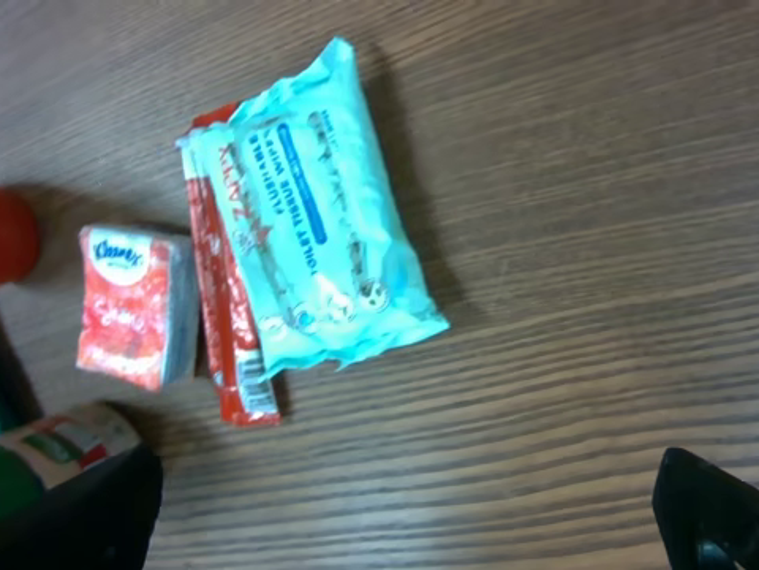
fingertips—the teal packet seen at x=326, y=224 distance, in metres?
0.130 metres
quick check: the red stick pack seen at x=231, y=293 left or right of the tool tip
left
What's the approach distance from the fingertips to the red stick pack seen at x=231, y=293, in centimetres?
14.0 centimetres
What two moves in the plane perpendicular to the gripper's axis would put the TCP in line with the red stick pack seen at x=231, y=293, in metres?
0.082 metres left, 0.031 metres down
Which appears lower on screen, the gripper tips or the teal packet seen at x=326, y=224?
the gripper tips
